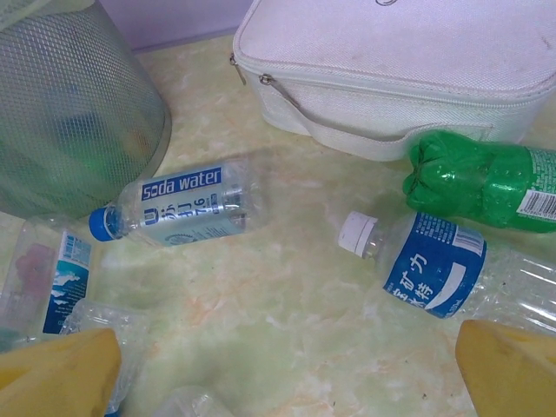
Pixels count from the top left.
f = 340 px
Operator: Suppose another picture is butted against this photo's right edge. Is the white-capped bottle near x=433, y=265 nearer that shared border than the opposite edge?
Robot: yes
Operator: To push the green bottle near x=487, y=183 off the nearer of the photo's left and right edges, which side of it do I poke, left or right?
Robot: left
